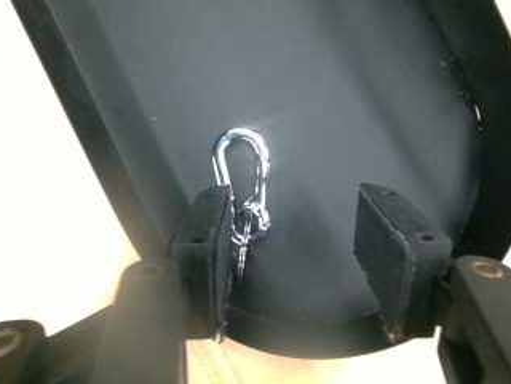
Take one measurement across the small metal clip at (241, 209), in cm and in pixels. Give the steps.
Real size: about 6.3 cm
Edges: (241, 128), (241, 275)
Apparent size = 275 - 128 = 147 px
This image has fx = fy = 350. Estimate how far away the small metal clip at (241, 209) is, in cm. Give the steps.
Depth = focal length * real size / apparent size = 350 * 6.3 / 147 = 15.0 cm
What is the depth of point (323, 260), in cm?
14.9
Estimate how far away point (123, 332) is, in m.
0.06
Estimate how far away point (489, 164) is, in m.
0.15
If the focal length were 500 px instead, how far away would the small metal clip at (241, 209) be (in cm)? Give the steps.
Depth = focal length * real size / apparent size = 500 * 6.3 / 147 = 21.4 cm
